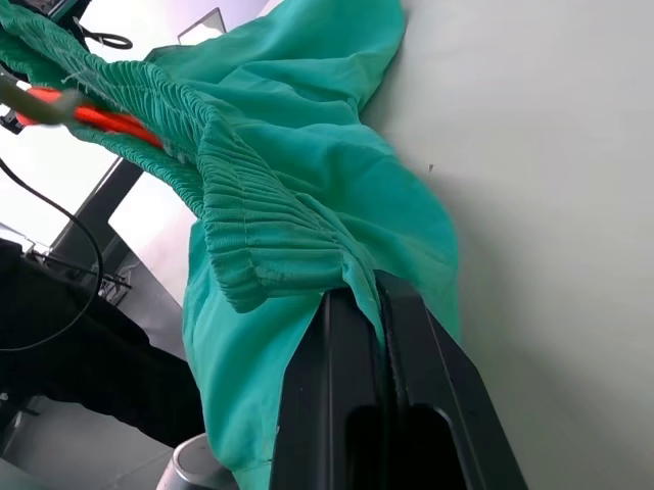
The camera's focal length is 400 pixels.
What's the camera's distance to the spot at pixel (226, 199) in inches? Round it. 3
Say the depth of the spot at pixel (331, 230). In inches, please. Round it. 4
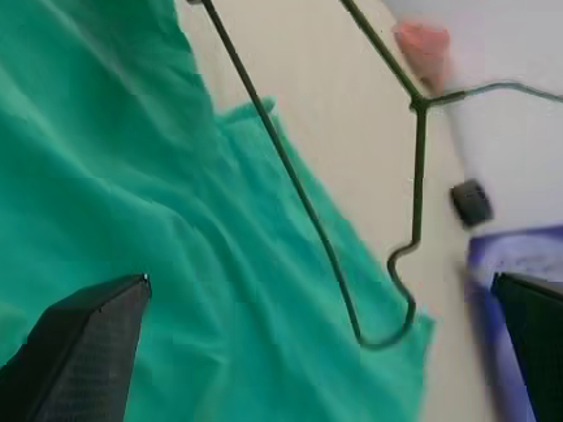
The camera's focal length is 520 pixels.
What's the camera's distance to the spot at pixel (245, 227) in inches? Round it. 12
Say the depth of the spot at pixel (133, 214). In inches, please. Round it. 8
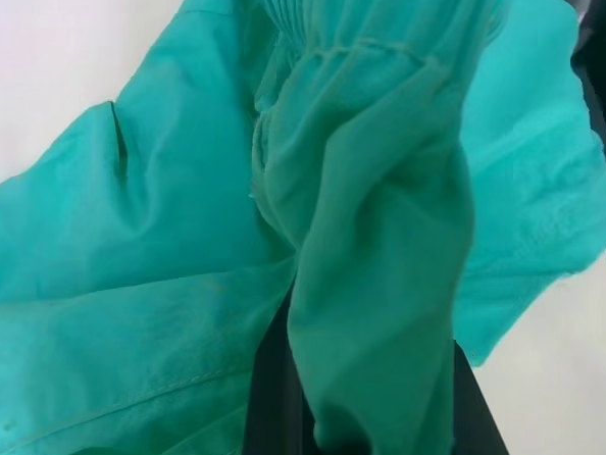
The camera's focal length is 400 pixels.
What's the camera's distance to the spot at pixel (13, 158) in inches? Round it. 7
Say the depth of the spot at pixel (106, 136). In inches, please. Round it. 6
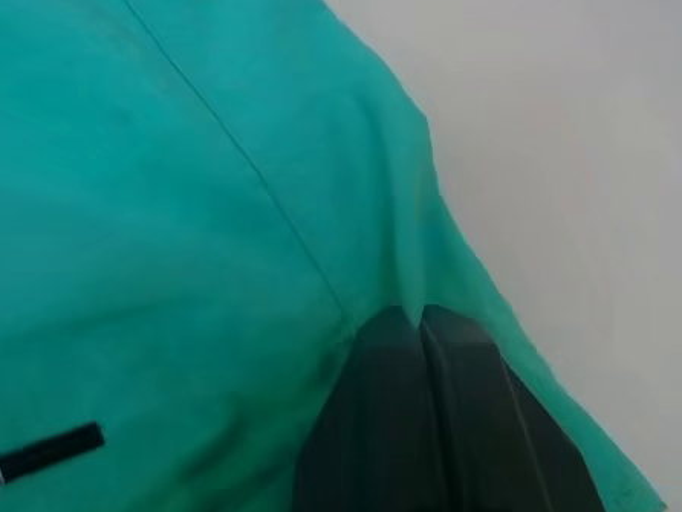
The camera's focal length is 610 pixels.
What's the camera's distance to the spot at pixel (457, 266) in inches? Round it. 4
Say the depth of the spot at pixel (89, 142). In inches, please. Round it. 4
